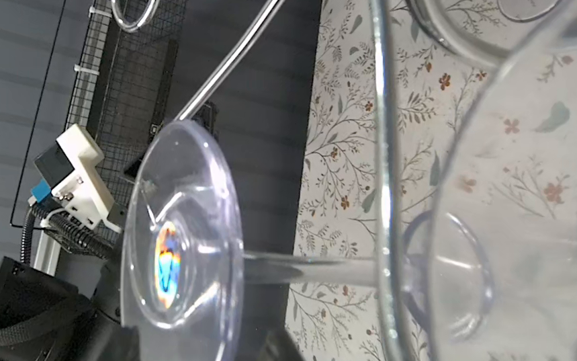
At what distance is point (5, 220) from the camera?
1.989 ft

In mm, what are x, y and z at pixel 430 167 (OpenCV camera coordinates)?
(147, -18, 530)

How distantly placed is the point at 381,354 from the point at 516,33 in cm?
34.3

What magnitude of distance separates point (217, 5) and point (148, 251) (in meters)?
0.70

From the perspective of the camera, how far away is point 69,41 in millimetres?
635

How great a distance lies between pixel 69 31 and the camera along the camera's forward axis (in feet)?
2.08

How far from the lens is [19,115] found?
1.993 feet

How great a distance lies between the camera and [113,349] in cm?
8.6

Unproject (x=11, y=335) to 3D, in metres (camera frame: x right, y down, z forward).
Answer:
(-0.178, 0.093, 0.282)

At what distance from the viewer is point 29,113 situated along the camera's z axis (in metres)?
0.61

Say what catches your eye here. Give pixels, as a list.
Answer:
- wine glass (182, 259)

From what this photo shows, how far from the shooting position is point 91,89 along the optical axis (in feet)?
2.07

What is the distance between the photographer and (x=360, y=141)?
2.101 ft

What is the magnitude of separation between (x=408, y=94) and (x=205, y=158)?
50.0 cm

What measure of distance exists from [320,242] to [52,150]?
1.439ft
